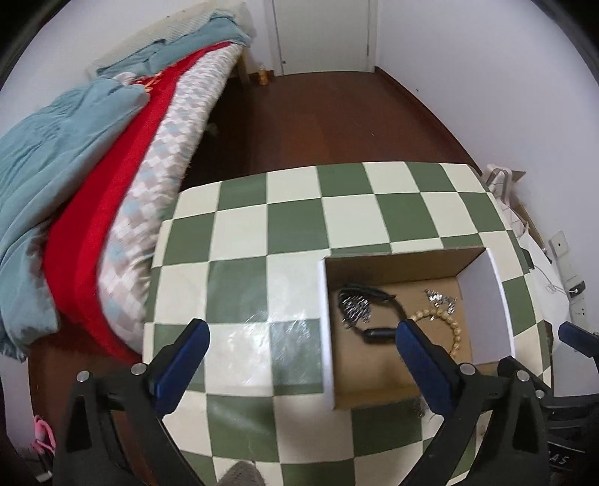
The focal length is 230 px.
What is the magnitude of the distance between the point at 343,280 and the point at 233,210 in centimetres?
18.0

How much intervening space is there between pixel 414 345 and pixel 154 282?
301 millimetres

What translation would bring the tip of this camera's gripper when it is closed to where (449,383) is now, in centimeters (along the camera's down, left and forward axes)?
(1.0, -5.2, -7.2)

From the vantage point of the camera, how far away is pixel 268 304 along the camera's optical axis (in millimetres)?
240

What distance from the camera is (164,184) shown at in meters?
0.371

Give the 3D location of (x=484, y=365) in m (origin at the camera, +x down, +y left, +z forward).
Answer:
(0.115, -0.189, 0.159)

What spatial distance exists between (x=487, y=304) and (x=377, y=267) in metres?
0.129

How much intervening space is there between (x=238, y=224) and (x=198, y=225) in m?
0.062

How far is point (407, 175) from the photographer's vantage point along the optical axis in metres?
0.315

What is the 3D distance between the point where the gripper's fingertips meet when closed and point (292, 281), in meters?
0.120

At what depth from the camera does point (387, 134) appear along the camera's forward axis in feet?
3.483

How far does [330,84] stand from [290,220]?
5.688ft

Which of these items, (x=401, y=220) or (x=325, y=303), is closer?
(x=325, y=303)

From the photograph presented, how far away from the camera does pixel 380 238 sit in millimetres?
267

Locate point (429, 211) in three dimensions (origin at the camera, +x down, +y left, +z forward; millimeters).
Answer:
(-59, -179, 282)

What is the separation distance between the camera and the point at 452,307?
217mm

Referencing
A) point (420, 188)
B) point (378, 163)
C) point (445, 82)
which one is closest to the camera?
point (420, 188)

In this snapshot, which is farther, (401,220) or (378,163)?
(378,163)

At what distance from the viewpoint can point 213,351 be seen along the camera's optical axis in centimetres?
21.7

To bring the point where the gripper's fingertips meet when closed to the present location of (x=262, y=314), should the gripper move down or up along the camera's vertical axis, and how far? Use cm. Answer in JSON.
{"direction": "down", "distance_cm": 3.0}

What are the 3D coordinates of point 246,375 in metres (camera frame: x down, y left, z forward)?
(0.123, 0.056, 0.205)

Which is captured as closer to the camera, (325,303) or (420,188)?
(325,303)

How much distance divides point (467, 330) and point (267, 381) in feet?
0.745

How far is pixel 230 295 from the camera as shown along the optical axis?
247 millimetres

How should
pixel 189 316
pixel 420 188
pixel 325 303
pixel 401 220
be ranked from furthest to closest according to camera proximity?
1. pixel 420 188
2. pixel 401 220
3. pixel 189 316
4. pixel 325 303

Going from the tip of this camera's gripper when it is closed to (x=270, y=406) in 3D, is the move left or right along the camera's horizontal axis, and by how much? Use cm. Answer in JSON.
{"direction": "left", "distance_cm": 3.0}

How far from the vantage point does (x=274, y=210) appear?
297 millimetres
